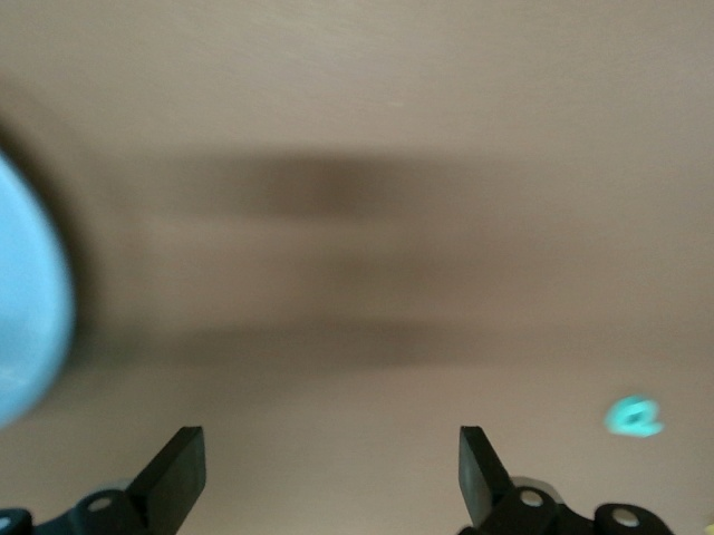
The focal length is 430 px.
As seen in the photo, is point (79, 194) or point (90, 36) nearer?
point (90, 36)

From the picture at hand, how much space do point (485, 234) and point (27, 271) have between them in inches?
8.90

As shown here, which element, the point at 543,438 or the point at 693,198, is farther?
the point at 543,438

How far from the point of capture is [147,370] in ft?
0.802

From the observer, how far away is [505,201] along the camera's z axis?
225mm

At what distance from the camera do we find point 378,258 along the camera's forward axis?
0.231 meters

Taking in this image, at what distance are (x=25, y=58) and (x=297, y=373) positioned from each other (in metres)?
0.198

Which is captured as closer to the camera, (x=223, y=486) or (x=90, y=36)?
(x=90, y=36)

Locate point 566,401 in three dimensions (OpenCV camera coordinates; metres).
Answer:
(0.133, 0.084, 0.278)

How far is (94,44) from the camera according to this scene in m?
0.185

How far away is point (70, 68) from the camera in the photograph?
18.7 centimetres

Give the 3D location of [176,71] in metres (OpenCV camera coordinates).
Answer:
(-0.082, -0.090, 0.191)

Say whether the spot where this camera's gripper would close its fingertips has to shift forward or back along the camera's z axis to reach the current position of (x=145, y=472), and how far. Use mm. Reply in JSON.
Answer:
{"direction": "back", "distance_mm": 46}

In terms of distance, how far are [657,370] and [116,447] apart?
0.343 metres

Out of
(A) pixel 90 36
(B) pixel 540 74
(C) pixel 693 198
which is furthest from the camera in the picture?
(C) pixel 693 198

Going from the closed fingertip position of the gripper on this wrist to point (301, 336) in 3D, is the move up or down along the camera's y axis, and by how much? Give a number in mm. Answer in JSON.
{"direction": "up", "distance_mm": 26}

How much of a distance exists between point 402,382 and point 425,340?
0.103ft

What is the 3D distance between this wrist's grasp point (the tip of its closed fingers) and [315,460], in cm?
13.0

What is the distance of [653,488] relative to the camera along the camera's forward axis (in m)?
0.315

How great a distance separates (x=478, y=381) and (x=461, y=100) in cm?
16.3

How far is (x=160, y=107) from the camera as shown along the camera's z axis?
19.6cm

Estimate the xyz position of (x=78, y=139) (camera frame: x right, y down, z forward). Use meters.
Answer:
(-0.130, -0.061, 0.198)

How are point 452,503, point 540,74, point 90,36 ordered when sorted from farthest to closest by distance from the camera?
1. point 452,503
2. point 540,74
3. point 90,36

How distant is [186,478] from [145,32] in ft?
0.591

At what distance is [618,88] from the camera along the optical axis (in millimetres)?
209

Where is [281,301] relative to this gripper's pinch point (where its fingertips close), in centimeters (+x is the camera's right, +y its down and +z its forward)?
(-3.3, -4.6, 7.2)

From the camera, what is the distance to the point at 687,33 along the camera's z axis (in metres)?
0.203
